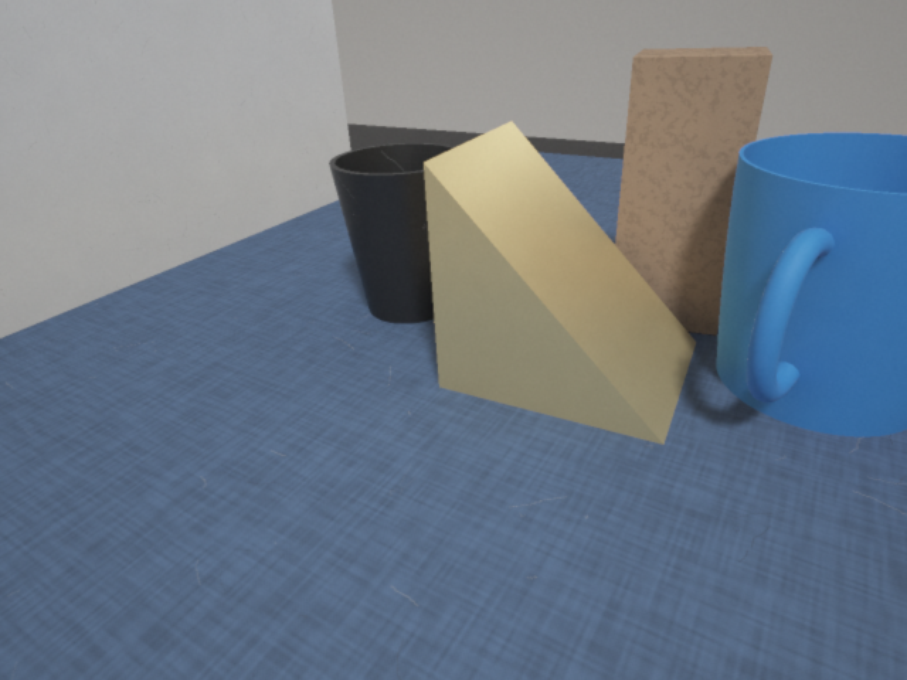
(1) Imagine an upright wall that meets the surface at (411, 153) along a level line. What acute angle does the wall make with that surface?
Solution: 7 degrees.
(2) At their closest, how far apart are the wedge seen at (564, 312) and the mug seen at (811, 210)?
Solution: 1.1 centimeters.
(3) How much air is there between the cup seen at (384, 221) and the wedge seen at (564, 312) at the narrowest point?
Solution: 2.2 centimeters.
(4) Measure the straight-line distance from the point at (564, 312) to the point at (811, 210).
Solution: 9.3 centimeters.
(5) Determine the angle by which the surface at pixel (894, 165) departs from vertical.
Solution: 2 degrees.
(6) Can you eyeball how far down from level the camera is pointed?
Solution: 30 degrees.
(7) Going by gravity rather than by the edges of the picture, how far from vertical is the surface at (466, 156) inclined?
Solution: 44 degrees.
